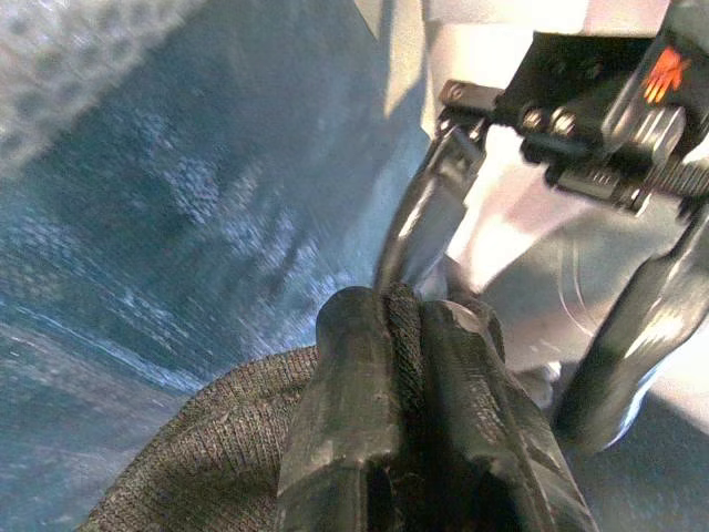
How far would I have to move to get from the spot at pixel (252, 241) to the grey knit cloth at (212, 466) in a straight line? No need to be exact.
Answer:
~0.14 m.
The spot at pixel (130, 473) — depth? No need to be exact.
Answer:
~0.09 m.
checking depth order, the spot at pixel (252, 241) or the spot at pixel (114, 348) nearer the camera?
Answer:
The spot at pixel (114, 348).
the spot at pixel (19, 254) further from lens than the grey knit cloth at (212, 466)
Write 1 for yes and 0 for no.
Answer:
1
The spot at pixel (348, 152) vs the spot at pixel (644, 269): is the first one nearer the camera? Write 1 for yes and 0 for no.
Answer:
0
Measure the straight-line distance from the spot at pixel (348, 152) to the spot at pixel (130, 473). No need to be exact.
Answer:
~0.22 m.
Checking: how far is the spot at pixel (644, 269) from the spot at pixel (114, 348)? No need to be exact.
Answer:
~0.18 m.
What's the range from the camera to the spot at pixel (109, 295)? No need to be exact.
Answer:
~0.16 m.
